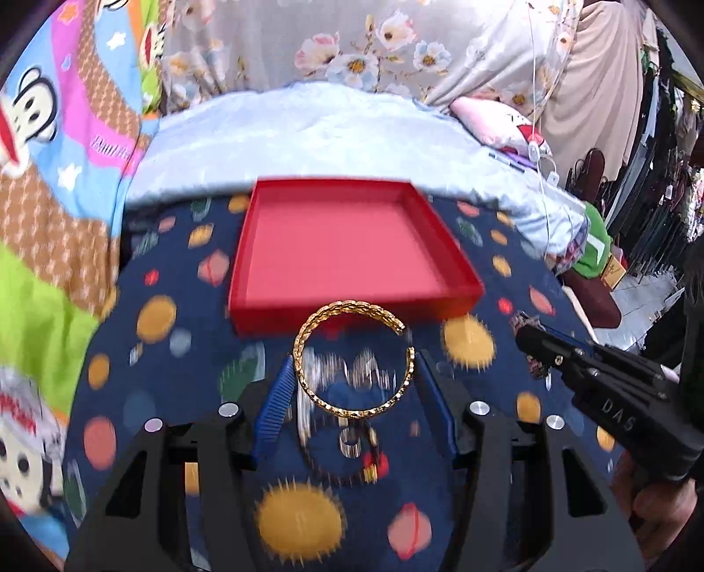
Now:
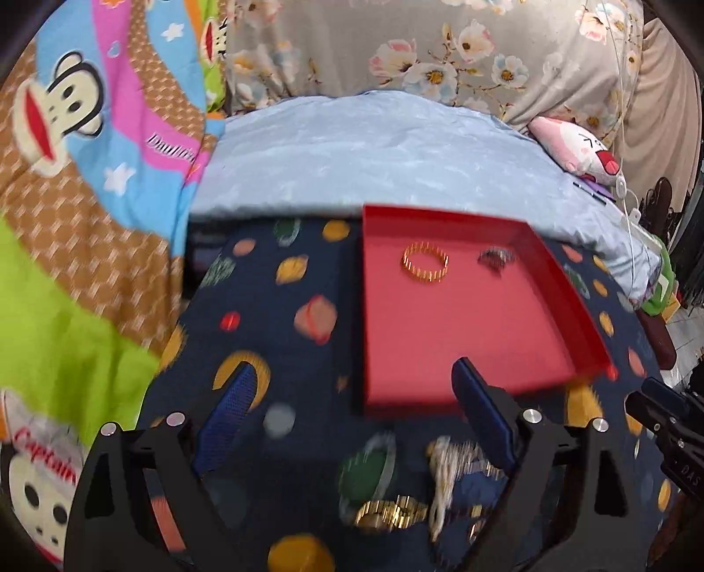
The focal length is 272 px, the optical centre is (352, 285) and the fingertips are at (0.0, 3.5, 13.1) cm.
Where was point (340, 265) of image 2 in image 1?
[239, 229]
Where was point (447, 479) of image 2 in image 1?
[309, 380]
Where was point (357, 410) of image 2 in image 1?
[235, 329]
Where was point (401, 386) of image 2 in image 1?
[266, 301]
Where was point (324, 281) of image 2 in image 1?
[224, 241]
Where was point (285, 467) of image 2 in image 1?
[182, 377]
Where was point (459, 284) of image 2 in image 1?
[338, 234]
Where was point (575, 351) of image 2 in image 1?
[452, 282]
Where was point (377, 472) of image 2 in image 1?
[250, 377]
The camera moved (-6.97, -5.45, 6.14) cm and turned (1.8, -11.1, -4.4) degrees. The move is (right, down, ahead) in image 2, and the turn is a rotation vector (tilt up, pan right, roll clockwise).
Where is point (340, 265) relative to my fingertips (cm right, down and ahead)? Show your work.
Same point in image 1: (239, 229)
Lens distortion: too large to triangulate
Depth by eye ≈ 31.5 cm
Right of the camera = (x - centre x) * depth / focal length = (340 - 352) * 31.5 / 272 = -1.4 cm
Down from the camera = (y - centre y) * depth / focal length = (265 - 285) * 31.5 / 272 = -2.3 cm
Offset = (right, down, depth) - fingertips = (-1.4, -2.3, 31.5) - (0.0, 3.5, 13.1) = (-1.4, -5.8, 18.4) cm
Is that point where the fingertips would close? no
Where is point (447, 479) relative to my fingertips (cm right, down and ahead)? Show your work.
Same point in image 1: (309, 380)
Lens distortion: too large to triangulate
Depth by eye ≈ 14.9 cm
Right of the camera ≈ 6.8 cm
Down from the camera ≈ 13.9 cm
Offset = (right, down, depth) - fingertips = (6.8, 13.9, 14.9) - (0.0, 3.5, 13.1) = (6.8, 10.4, 1.8) cm
Is that point where the fingertips would close? no
